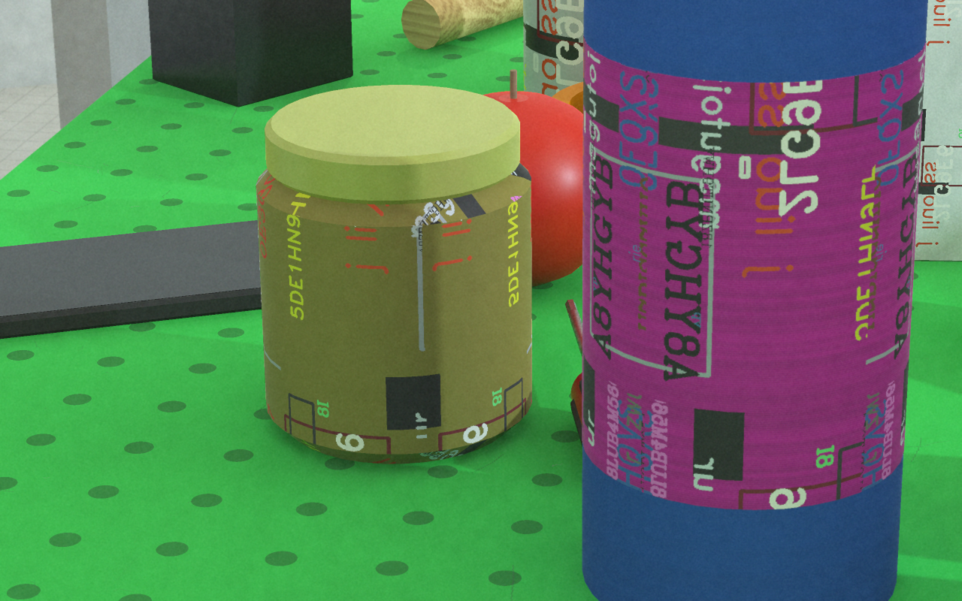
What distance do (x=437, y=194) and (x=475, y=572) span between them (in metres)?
0.11

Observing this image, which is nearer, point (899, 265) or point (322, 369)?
point (899, 265)

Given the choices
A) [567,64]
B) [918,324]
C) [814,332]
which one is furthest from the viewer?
[567,64]

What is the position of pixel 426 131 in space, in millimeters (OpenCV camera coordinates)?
(-16, -51, 763)

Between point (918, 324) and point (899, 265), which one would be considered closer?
point (899, 265)

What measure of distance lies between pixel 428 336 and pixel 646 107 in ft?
0.51

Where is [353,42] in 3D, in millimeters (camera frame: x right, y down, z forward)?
(-62, -126, 1231)

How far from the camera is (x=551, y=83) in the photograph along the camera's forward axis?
3.615 ft

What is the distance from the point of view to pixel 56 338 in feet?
2.87

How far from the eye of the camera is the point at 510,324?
2.540ft

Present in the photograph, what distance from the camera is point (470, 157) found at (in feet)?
2.45

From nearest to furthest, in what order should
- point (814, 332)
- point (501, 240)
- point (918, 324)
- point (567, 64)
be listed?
point (814, 332) < point (501, 240) < point (918, 324) < point (567, 64)

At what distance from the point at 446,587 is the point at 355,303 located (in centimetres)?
9.8

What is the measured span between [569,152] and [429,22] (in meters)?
0.34

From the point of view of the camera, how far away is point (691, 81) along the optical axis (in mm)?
616

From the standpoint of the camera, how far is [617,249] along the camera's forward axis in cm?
64.7

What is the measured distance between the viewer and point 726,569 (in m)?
0.66

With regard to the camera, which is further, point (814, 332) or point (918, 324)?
point (918, 324)

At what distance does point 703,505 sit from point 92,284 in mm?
321

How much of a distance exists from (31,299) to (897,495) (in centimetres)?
34.5

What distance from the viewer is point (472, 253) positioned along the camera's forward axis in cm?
75.3

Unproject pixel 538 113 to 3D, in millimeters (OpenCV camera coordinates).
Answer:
(20, -66, 889)

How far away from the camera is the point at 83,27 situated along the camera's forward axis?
86.08 inches
